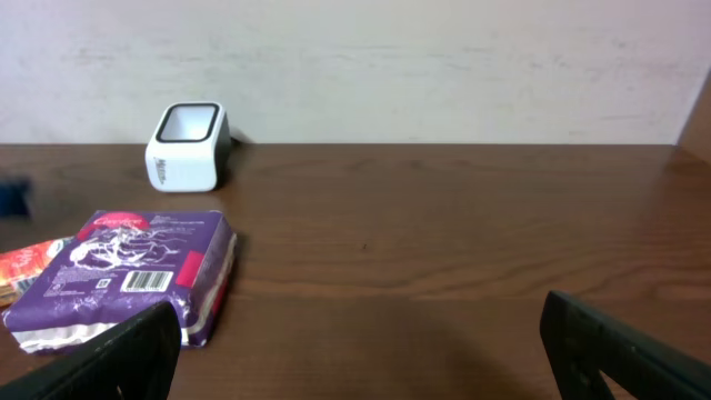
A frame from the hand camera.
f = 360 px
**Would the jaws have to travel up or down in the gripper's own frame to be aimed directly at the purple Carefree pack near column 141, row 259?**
down

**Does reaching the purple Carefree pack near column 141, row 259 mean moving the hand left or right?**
left

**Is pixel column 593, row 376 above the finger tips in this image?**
no

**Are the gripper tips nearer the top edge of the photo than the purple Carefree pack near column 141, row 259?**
no

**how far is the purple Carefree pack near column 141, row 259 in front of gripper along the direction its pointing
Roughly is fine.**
~0.16 m

